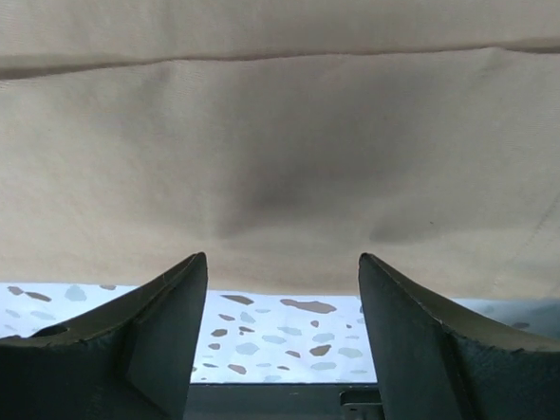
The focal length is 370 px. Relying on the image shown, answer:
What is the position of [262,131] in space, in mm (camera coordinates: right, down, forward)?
(-6, -26, 123)

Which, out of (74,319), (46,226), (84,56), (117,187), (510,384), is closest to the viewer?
(510,384)

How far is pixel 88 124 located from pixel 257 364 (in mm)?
211

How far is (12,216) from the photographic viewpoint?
0.165 metres

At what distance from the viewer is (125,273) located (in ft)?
0.635

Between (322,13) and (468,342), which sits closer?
(468,342)

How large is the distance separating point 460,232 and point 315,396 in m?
0.220

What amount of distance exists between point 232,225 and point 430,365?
0.101 meters

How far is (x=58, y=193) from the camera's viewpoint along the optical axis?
0.498ft

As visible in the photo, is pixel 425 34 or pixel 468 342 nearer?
pixel 468 342

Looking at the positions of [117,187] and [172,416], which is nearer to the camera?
[172,416]

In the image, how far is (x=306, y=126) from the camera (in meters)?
0.120

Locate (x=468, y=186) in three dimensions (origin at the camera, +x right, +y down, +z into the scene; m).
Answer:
(0.068, -0.009, 0.133)

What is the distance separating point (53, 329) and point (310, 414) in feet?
1.030

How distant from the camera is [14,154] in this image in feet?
0.452

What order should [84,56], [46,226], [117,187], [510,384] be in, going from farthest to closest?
1. [46,226]
2. [117,187]
3. [84,56]
4. [510,384]

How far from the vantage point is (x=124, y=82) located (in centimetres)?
11.4

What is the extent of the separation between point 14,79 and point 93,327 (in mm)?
87

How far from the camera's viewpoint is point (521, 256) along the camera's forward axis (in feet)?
0.527

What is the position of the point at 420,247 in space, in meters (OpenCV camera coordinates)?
(0.061, 0.017, 0.161)

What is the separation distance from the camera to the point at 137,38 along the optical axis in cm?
10.3

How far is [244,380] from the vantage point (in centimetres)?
30.0

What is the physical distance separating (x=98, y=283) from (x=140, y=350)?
140 mm
